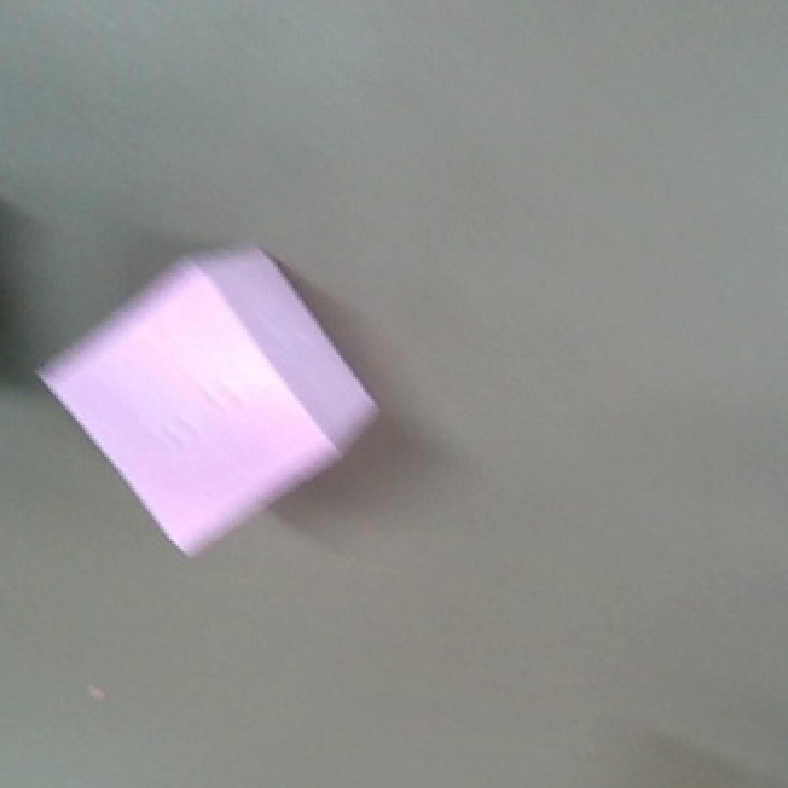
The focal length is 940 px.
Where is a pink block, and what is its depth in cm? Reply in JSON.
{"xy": [213, 392], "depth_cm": 27.0}
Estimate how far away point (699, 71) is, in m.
0.288
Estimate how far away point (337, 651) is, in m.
0.361
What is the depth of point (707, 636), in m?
0.351
